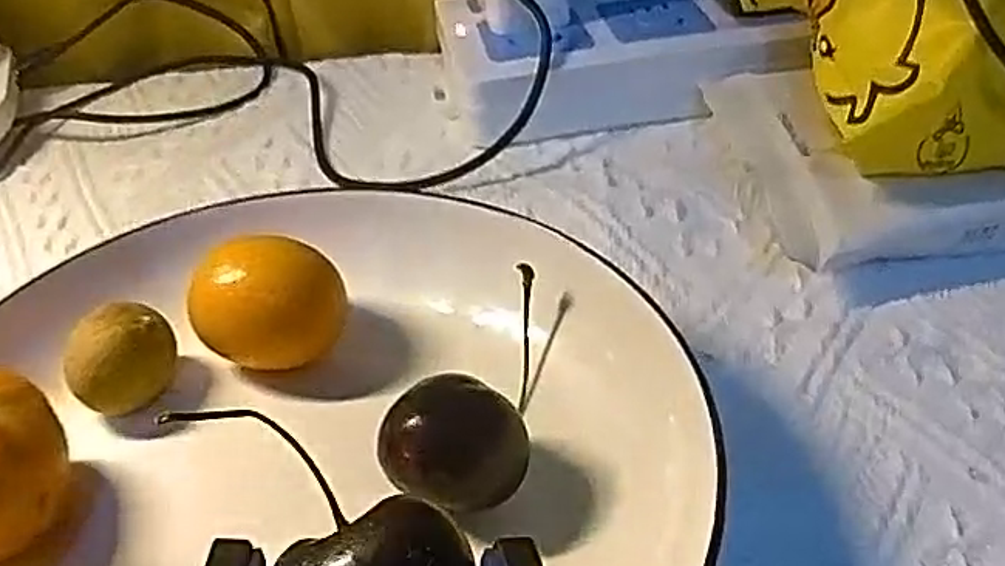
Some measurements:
Q1. Suppose the small greenish fruit @ (116, 354) gets bumped leftward in the photo. Does that move it toward the centre?
A1. no

Q2. Sweeping your eyes right to left across the picture, which one do you see second, the small round orange fruit @ (263, 303) or the power strip @ (602, 48)?
A2. the small round orange fruit

Q3. If tape were laid horizontally from the left edge of the picture, which would it reach using less tape, the small round orange fruit @ (263, 303) or the power strip @ (602, 48)?
A3. the small round orange fruit

